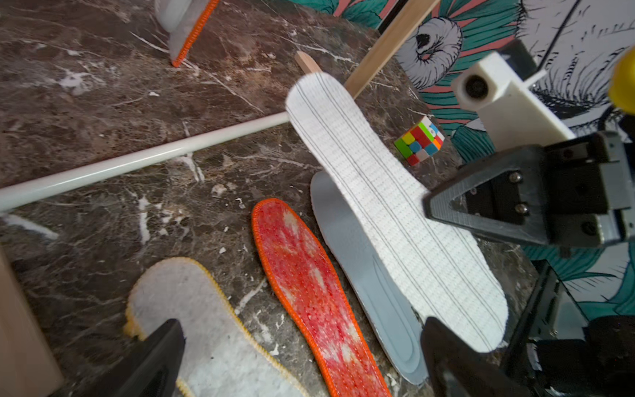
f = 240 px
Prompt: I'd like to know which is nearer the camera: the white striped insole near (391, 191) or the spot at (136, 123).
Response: the white striped insole near (391, 191)

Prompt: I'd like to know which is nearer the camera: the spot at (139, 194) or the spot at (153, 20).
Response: the spot at (139, 194)

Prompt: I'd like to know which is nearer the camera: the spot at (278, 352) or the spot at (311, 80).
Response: the spot at (311, 80)

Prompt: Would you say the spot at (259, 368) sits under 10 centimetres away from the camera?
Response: no

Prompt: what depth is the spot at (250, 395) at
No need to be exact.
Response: about 18 centimetres

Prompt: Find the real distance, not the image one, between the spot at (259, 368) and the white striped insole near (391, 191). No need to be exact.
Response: about 16 centimetres

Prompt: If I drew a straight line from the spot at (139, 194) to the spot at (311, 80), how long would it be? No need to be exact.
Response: about 17 centimetres

